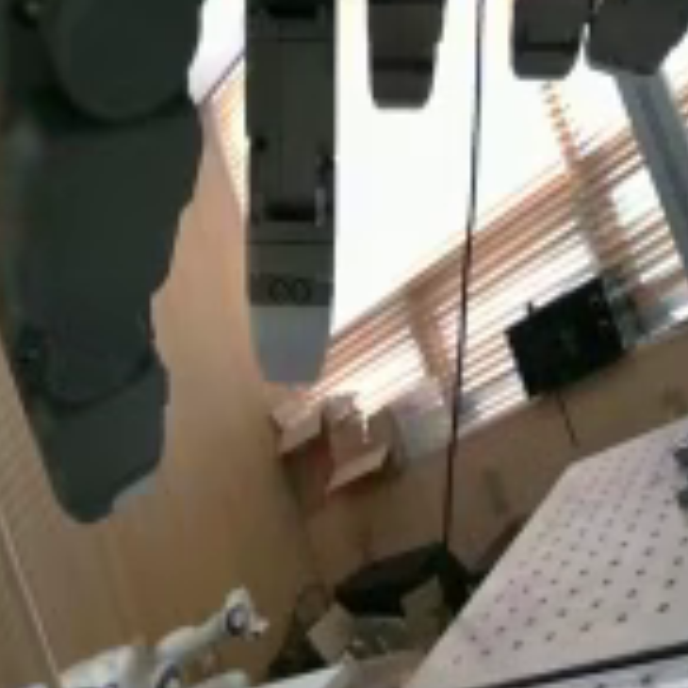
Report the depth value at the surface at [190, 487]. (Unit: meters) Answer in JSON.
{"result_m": 3.134}
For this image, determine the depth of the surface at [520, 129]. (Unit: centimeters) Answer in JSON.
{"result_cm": 263.4}
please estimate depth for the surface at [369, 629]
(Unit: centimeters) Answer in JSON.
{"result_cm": 264.4}
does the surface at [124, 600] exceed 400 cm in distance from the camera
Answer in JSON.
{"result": false}
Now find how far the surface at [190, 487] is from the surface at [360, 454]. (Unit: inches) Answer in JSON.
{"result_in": 35.1}
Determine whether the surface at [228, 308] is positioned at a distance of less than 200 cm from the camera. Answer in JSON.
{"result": false}
